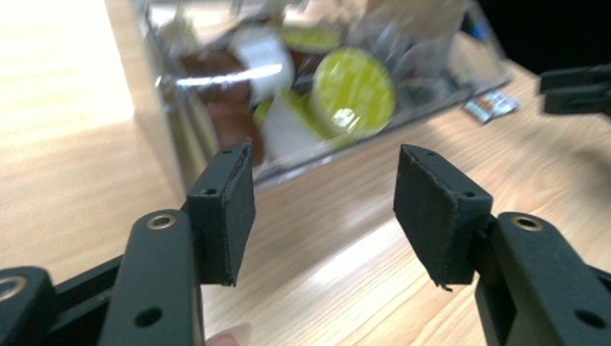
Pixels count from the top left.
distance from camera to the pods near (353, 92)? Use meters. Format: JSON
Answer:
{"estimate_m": 0.184}
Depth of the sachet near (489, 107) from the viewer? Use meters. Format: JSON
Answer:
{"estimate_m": 0.368}
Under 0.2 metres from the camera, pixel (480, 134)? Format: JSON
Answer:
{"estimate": false}
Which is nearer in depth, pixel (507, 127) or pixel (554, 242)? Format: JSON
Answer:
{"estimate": "pixel (554, 242)"}
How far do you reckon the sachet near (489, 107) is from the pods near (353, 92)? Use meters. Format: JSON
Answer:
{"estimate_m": 0.265}
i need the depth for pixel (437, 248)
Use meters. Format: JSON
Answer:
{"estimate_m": 0.083}
